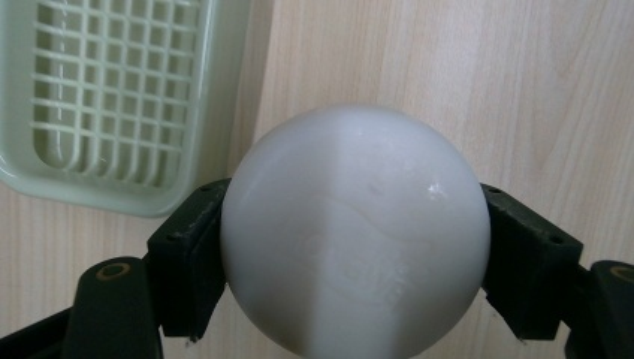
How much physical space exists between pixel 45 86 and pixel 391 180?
0.148 m

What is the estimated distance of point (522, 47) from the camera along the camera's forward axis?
0.463 ft

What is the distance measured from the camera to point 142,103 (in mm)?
136

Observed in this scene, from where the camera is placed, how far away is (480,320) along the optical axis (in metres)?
0.161

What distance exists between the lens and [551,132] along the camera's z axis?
5.76 inches

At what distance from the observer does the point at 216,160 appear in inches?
5.43

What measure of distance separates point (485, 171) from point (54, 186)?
0.599 ft

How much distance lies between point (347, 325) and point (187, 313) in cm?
3.5

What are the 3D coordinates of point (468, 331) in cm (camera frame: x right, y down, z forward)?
(7.6, 7.6, 16.2)

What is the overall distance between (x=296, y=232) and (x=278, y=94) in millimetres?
94

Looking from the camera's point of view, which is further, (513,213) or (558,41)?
(558,41)

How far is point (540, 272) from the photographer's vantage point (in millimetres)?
67

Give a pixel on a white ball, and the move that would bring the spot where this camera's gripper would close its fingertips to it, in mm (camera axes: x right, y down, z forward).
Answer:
(355, 231), offset (-2, 3, -45)

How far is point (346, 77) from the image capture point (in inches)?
5.73

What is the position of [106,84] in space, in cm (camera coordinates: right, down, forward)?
(-8.8, -4.0, 13.4)

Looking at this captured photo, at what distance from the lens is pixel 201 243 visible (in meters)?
0.071

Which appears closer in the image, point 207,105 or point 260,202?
point 260,202

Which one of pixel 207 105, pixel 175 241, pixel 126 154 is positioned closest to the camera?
pixel 175 241
